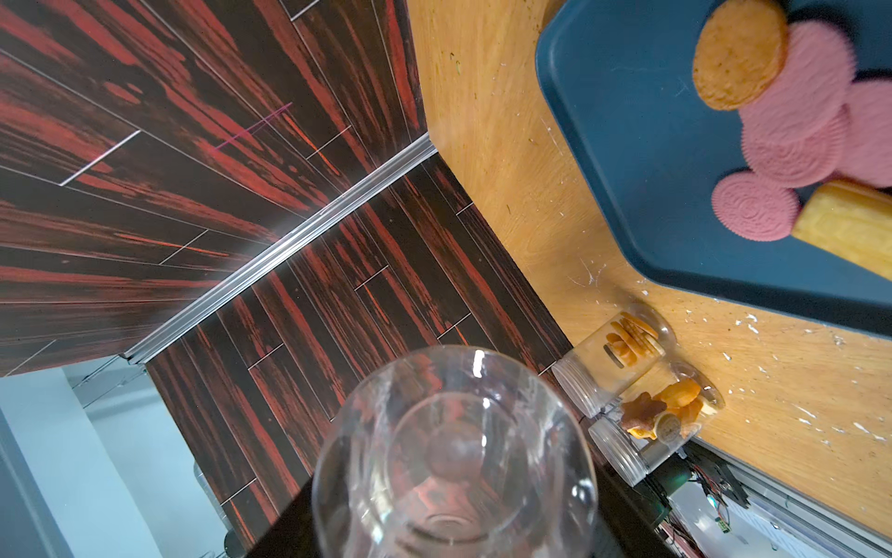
Input: What is the remaining forward travel for the fingers to reach the blue tray located at <655, 148>? Round it.
Output: about 17 centimetres
Input: Say whether the tan round located at <741, 45> is left of the gripper. (yes/no)
Output: no
Input: How far away does the jar located at <618, 353> sit from the point where this was shot? Round it.
Output: about 35 centimetres
Input: How far does the TCP still need to travel forward to reach the level of the tan round located at <741, 45>? Round it.
Output: about 10 centimetres
Input: For alignment with the blue tray located at <655, 148>, how should the TCP move across and up or down in its own frame? Round it.
Output: 14 centimetres to the right and 7 centimetres up
